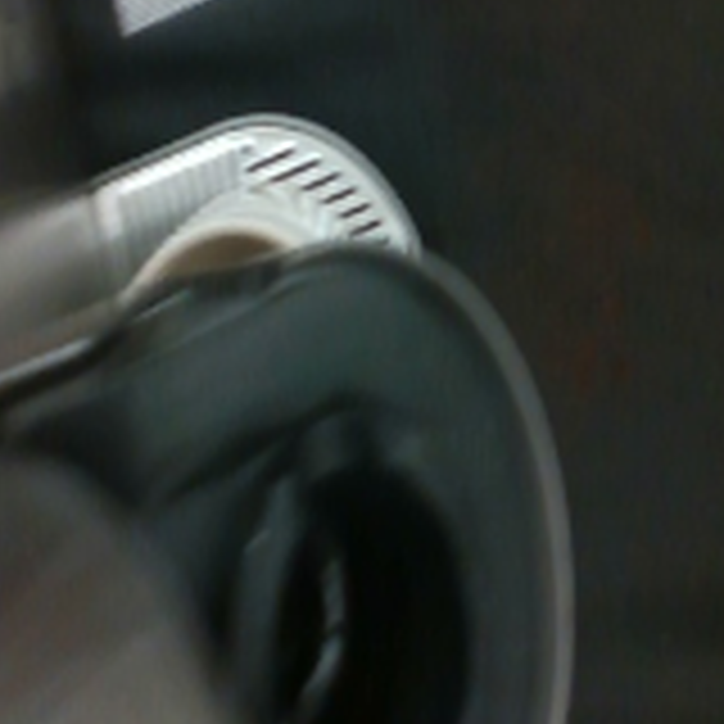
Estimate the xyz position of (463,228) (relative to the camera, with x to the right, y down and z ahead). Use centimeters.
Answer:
(4.4, -3.8, 47.7)

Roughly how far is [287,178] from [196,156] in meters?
0.039

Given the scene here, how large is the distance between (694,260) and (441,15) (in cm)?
12.8

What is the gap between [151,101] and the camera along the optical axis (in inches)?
18.59

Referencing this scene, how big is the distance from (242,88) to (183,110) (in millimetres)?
26

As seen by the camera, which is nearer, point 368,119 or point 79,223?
point 79,223

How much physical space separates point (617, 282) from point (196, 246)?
193 millimetres

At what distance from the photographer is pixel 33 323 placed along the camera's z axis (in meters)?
0.366

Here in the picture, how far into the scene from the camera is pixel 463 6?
1.535 feet

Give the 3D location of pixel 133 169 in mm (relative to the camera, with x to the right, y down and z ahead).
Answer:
(-95, -53, 461)

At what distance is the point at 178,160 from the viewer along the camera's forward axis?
0.457m

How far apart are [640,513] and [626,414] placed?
0.030m

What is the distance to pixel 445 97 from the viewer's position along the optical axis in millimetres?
471

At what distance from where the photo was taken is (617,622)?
1.615 feet

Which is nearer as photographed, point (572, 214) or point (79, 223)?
point (79, 223)

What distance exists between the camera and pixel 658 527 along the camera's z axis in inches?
19.21

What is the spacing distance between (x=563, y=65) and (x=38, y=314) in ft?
0.749

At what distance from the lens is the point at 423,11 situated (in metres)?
0.468

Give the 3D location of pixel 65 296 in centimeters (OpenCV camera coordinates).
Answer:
(-10.8, -1.6, 40.5)

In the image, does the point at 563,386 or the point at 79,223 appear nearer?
the point at 79,223

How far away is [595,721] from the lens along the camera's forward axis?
497mm
